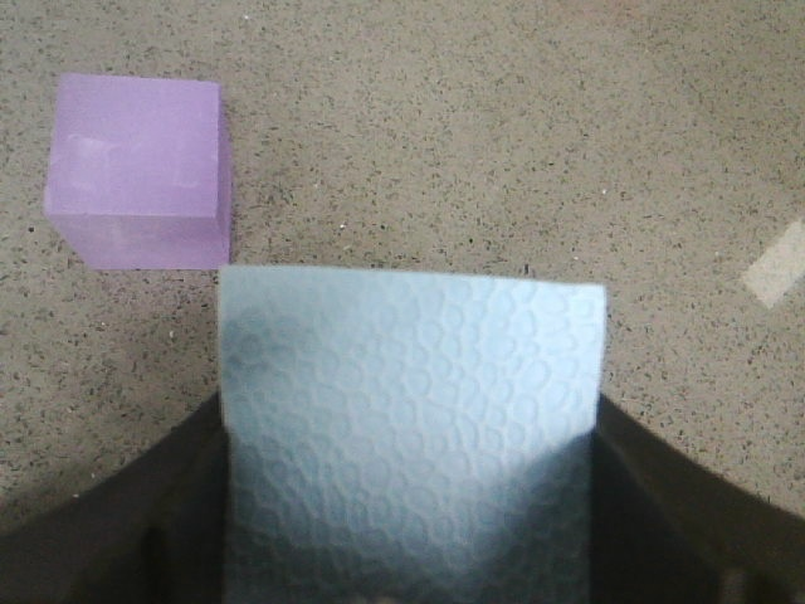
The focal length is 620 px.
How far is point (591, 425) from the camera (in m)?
0.095
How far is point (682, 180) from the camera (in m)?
0.354
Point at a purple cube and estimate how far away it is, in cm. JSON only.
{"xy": [138, 170], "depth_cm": 22.9}
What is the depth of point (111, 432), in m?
0.253
